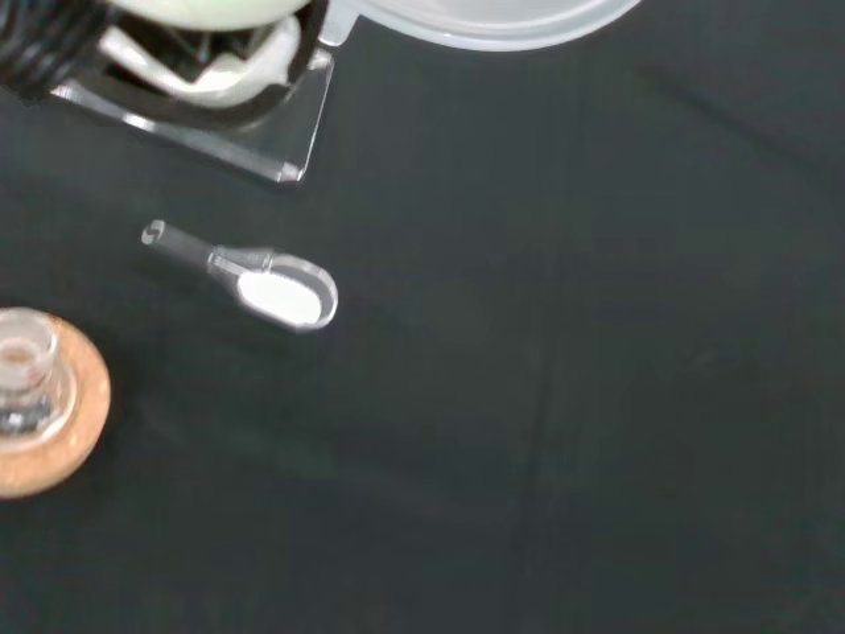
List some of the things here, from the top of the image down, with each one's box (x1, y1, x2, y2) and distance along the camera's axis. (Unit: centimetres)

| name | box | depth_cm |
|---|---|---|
| clear plastic scoop | [141, 221, 338, 333] | 45.1 |
| small glass bottle | [0, 309, 77, 452] | 34.9 |
| round wooden coaster | [0, 316, 111, 498] | 34.9 |

